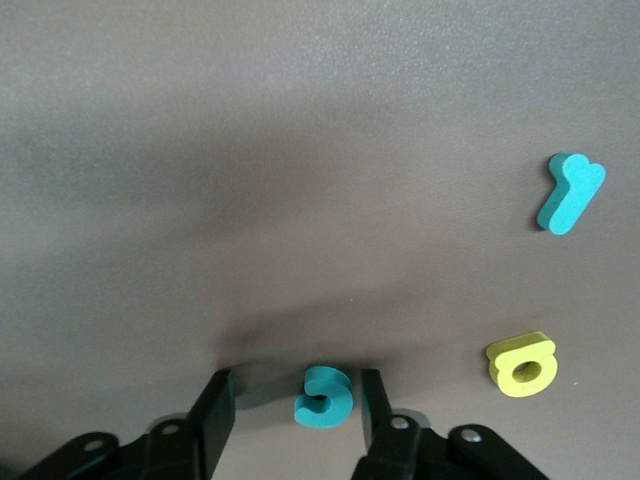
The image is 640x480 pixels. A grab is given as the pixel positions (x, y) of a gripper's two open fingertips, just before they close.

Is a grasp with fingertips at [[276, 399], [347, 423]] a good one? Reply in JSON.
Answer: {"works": true}

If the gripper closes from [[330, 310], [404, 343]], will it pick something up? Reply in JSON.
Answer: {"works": false, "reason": "misses"}

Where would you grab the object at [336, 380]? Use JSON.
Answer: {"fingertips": [[273, 382], [368, 404]]}

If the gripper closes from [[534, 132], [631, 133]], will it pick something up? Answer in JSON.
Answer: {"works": false, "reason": "slips"}

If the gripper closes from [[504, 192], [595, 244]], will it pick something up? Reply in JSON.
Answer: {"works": true}

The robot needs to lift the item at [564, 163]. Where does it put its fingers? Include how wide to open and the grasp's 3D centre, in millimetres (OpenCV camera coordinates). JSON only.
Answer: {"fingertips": [[524, 282], [603, 86]], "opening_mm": 69, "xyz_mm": [82, -18, 133]}

